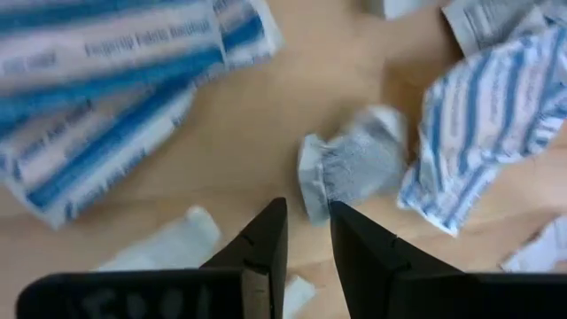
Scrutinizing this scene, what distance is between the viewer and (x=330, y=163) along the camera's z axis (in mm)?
105

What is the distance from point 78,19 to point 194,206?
6.1 cm

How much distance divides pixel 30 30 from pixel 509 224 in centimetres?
24.2

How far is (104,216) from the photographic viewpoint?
0.09 meters

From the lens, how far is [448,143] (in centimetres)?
11.4

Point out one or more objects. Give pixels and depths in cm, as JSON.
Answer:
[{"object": "small crinkled grey-white packet", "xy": [354, 164], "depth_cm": 10.8}]

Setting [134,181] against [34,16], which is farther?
[134,181]

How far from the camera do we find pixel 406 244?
72 millimetres

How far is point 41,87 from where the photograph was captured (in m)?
0.07

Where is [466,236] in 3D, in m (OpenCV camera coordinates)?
(0.108, 0.044, 0.169)

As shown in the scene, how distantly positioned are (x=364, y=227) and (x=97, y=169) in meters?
0.08

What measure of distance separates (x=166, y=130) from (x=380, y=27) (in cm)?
7.5

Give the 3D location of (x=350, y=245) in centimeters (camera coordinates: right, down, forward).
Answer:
(1.9, 2.4, 8.2)

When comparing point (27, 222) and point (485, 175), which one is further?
point (485, 175)

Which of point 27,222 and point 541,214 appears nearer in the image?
point 27,222

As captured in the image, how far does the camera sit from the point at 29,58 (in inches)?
2.46

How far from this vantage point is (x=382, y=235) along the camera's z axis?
0.08m

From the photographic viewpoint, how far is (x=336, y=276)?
0.14 m
